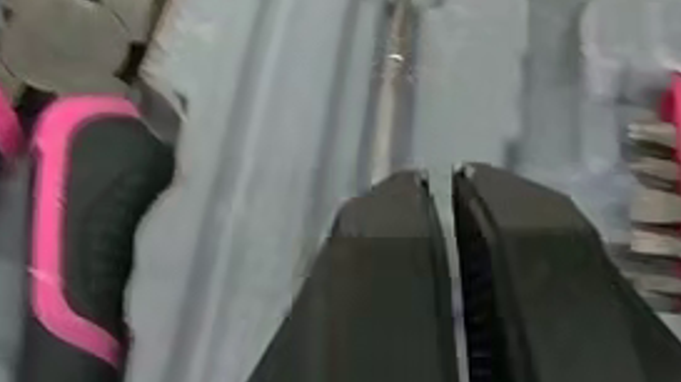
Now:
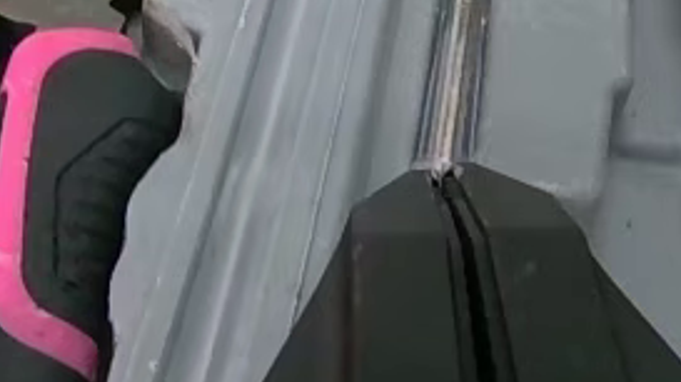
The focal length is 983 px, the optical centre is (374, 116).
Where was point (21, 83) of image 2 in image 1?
[52, 142]
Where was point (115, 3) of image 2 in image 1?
[119, 74]
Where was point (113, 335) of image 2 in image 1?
[129, 334]
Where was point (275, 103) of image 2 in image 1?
[248, 155]
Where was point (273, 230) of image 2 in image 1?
[249, 254]
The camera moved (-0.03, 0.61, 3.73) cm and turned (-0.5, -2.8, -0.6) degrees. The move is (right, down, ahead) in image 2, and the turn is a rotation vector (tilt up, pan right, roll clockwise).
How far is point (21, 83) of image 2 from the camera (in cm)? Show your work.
In image 1: (52, 142)
Lens distortion: small
With the camera's turn undone = (52, 142) rotated by (0.5, 2.8, 0.6) degrees = (104, 130)
Disparity in x = 104 − 21 = 83 px
Pixels from centre = 104 − 374 = -270 px
Depth = (focal length × move right − pixels from centre × move ahead) / disparity = (983 × (-0.03) − (-270) × 3.73) / 83 = (-29.49 − (-1007.1)) / 83 = 977.61 / 83 = 11.8 cm
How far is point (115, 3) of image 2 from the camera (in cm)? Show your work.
In image 1: (119, 74)
Lens distortion: small
With the camera's turn undone = (119, 74) rotated by (0.5, 2.8, 0.6) degrees = (170, 64)
Disparity in y = 64 − 3 = 61 px
Pixels from centre = 64 − 116 = -52 px
Depth = (focal length × move down − pixels from centre × move ahead) / disparity = (983 × 0.61 − (-52) × 3.73) / 61 = (599.63 − (-193.96)) / 61 = 793.59 / 61 = 13.0 cm
